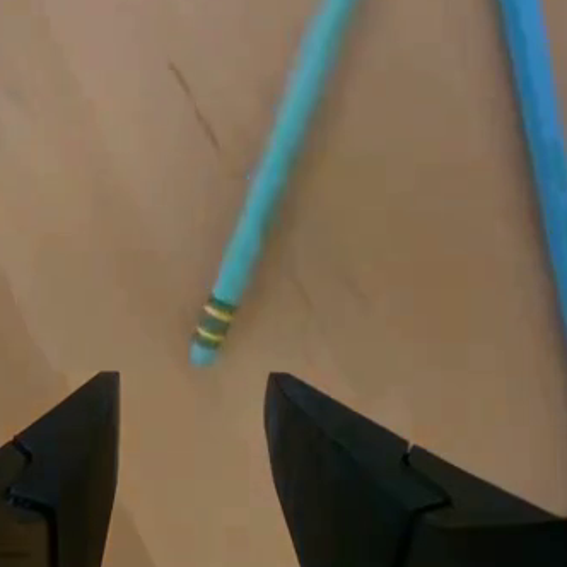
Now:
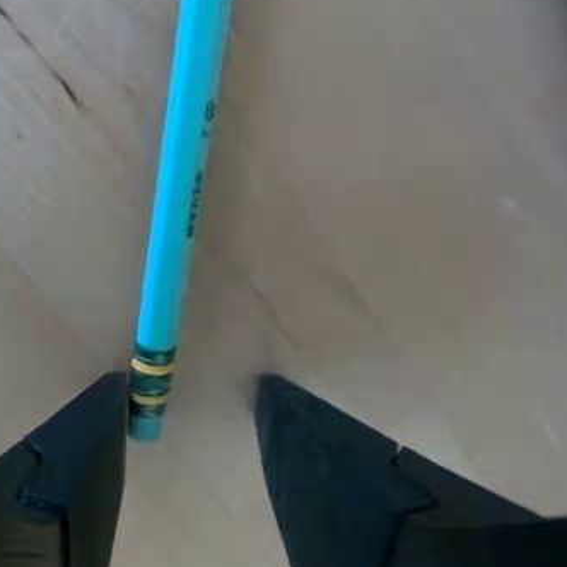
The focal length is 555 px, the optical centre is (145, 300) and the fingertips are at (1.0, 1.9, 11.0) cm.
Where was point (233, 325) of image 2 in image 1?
[277, 305]
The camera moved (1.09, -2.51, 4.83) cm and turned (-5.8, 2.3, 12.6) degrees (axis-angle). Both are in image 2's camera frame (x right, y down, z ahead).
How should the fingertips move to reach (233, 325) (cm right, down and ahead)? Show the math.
Match in image 1: (277, 305)
Lens distortion: small
Corrected for the turn = (277, 305) rotated by (5.8, -2.3, -12.6) degrees = (246, 223)
Parallax in y = 223 - 325 = -102 px
Pixels from centre = 223 - 300 = -77 px
Depth = (focal length * move down - pixels from centre * move ahead) / parallax = (555 * (-2.51) - (-77) * 4.83) / (-102) = (-1393.05 - (-371.91)) / (-102) = -1021.14 / (-102) = 10.0 cm
Right of the camera = (x - centre x) * depth / focal length = (233 - 145) * 10.0 / 555 = 1.6 cm
Down from the camera = (y - centre y) * depth / focal length = (325 - 300) * 10.0 / 555 = 0.5 cm
From the fingertips = (right, down, depth) - fingertips = (1.6, 0.5, 10.0) - (1.0, 1.9, 11.0) = (0.6, -1.4, -1.0) cm
Between the fingers? maybe
